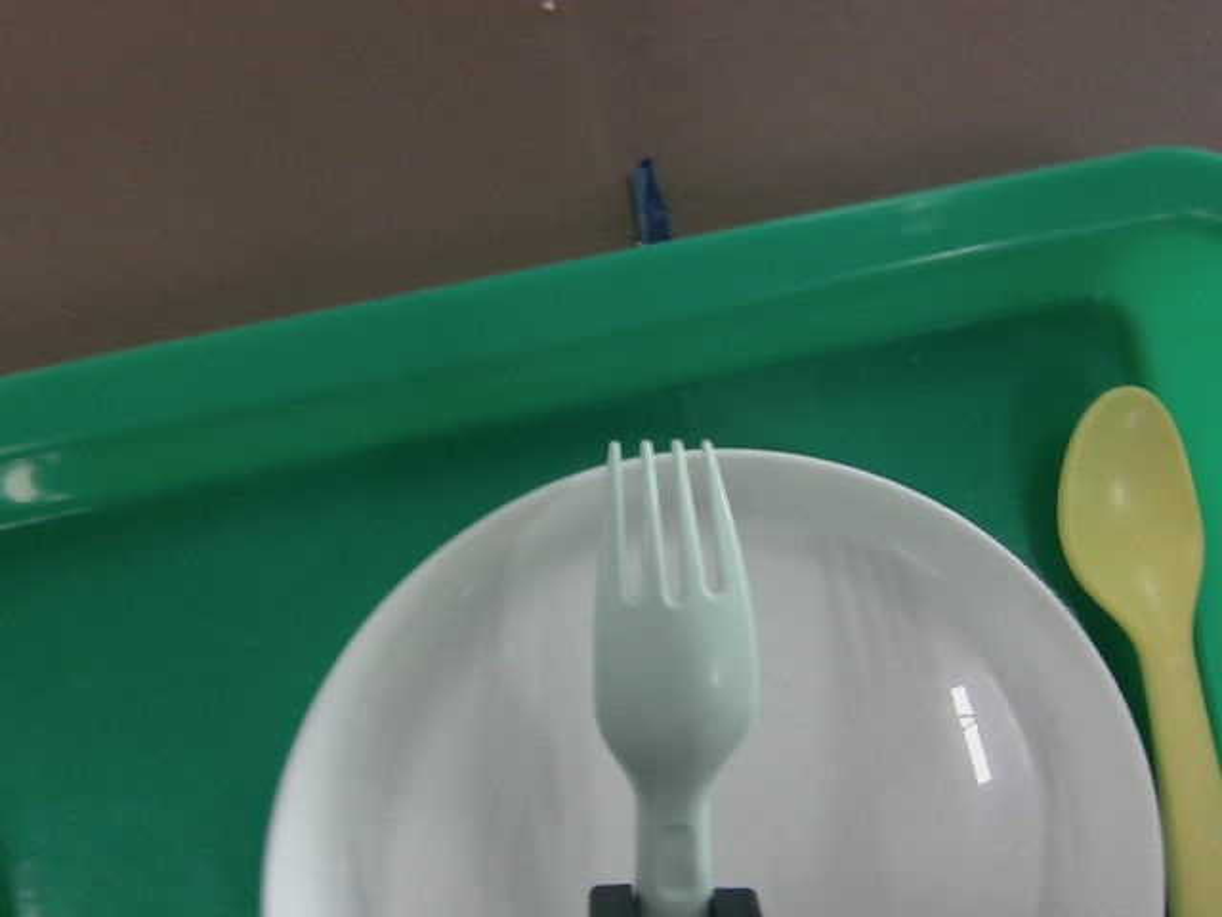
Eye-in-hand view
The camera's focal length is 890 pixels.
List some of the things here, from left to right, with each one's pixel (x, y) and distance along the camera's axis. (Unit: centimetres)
green tray: [193, 532], 18.7 cm
dark blue object: [652, 213], 19.6 cm
white plate: [936, 732], 19.1 cm
yellow plastic spoon: [1131, 524], 19.8 cm

